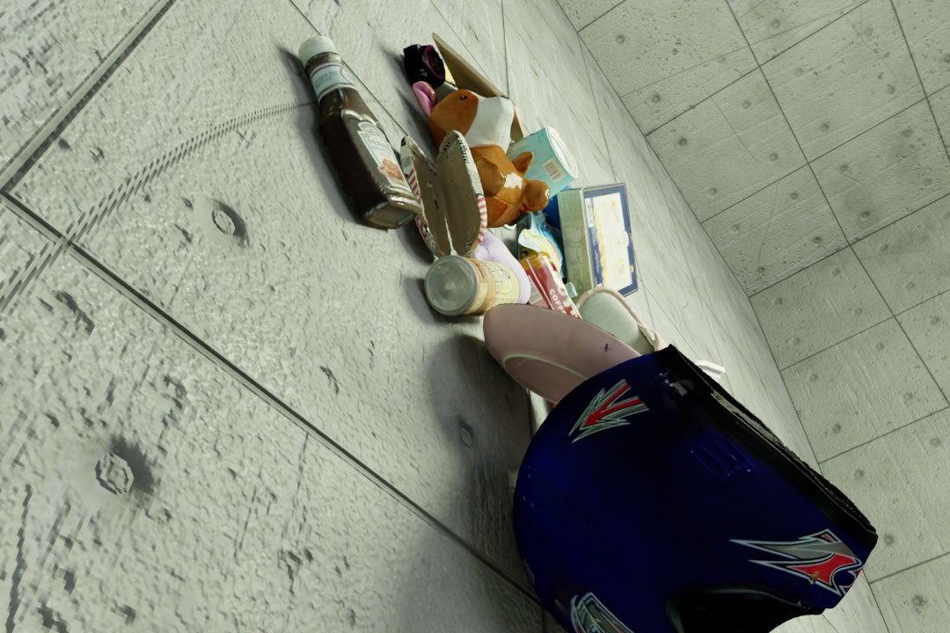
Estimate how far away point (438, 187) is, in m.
0.823
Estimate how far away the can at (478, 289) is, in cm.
82.2
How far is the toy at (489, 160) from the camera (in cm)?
99.0
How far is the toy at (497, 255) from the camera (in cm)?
94.6
